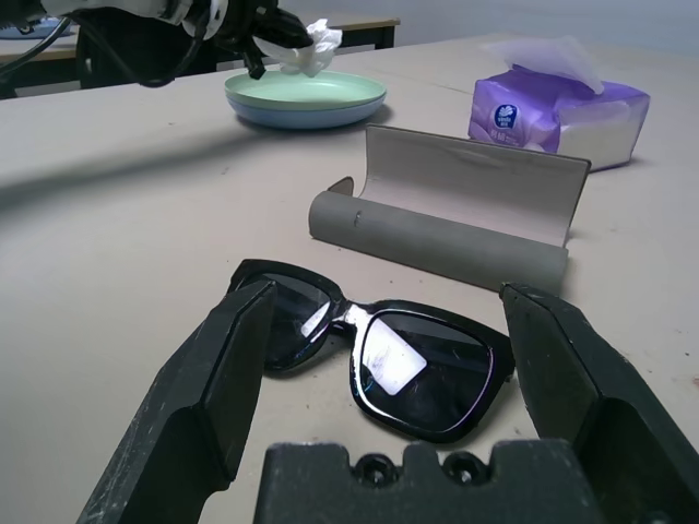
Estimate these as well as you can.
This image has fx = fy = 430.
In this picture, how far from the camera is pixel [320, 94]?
54.8 cm

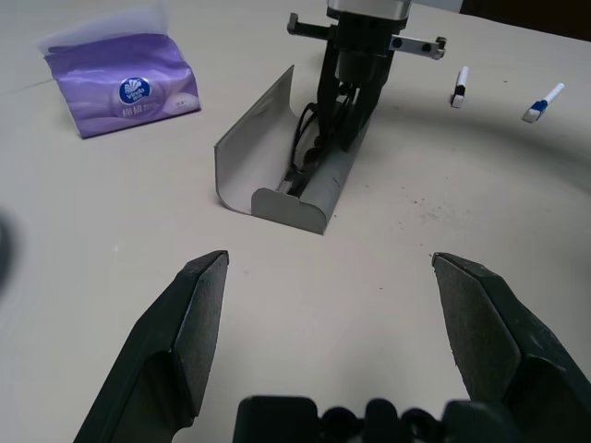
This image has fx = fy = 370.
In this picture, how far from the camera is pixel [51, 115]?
36.3 cm

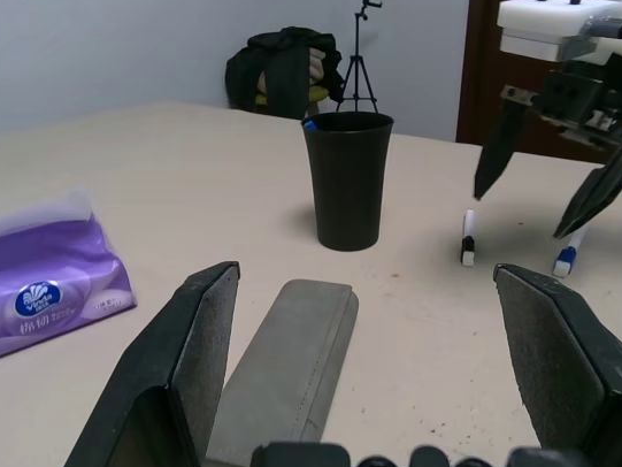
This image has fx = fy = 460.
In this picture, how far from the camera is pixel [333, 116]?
42.6 cm

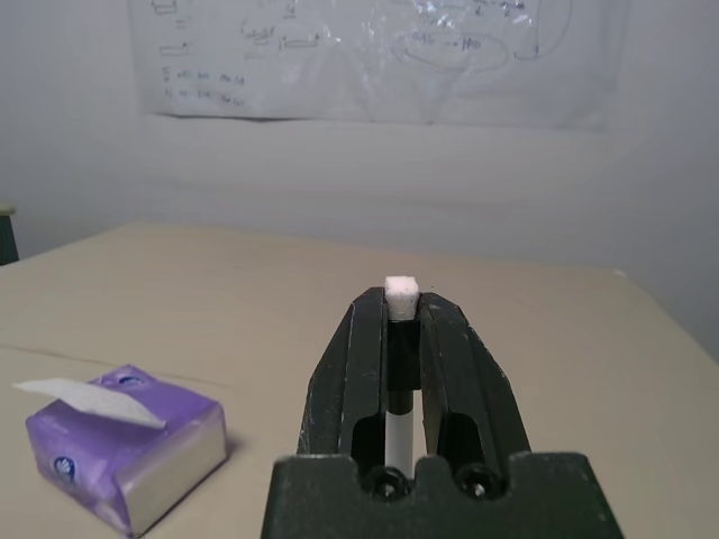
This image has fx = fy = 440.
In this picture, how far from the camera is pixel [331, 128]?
128.1 cm

